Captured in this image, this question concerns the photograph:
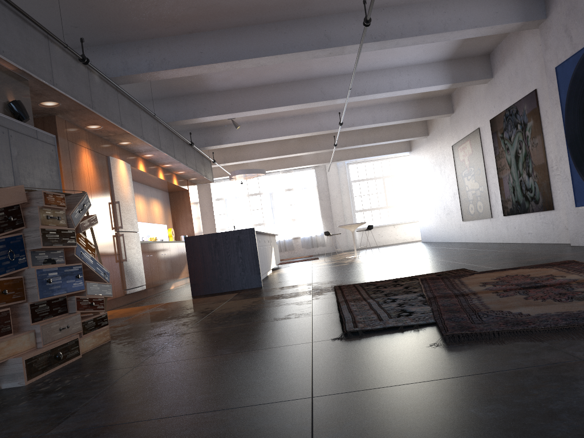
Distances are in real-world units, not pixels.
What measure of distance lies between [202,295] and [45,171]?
3374 millimetres

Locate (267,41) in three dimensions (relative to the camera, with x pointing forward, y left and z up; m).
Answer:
(7.62, 0.69, 2.85)

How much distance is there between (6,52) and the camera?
4.79 metres

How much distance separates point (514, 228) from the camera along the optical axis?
34.4ft

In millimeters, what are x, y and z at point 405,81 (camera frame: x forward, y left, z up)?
(10517, -1907, 3086)

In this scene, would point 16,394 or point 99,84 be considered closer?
point 16,394

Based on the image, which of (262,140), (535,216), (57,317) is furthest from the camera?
(262,140)

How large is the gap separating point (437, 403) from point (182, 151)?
10.5 m

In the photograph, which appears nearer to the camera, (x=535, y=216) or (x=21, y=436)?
(x=21, y=436)

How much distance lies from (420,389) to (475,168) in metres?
11.1

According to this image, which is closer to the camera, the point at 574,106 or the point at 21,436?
the point at 21,436

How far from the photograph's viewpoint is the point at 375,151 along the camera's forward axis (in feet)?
62.9

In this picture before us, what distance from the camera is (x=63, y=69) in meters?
5.95

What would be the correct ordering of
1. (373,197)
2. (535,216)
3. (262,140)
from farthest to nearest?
1. (373,197)
2. (262,140)
3. (535,216)

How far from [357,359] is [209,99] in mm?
8956

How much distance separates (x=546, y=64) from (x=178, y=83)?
6492 millimetres

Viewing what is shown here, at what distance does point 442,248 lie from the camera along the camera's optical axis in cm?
1214

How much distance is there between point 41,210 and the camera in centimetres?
359

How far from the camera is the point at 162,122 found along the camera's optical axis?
32.8 feet

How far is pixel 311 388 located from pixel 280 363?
549 millimetres

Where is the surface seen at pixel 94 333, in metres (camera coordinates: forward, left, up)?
(4.13, 1.79, -0.84)

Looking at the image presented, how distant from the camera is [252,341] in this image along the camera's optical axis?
11.3 ft

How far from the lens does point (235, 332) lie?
3.93m
